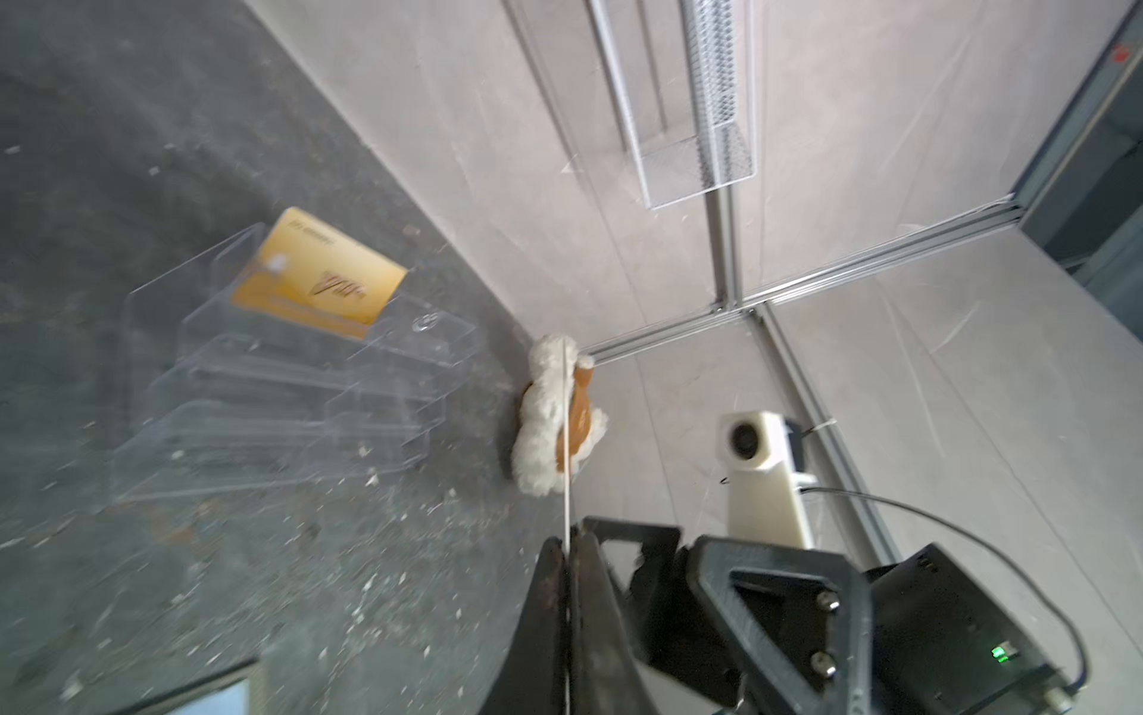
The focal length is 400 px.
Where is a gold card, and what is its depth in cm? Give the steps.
Position in the image: (315, 279)
Opposite edges: (258, 251), (376, 318)
Apparent span = √((376 - 258)² + (318 - 251)²) = 136 px
Actual span ≈ 7.9 cm
Distance = focal length · actual span / apparent span = 400 · 7.9 / 136 = 23.2 cm
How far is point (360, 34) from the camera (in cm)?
41.8
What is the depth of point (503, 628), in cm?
44.9
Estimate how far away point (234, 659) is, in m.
0.216
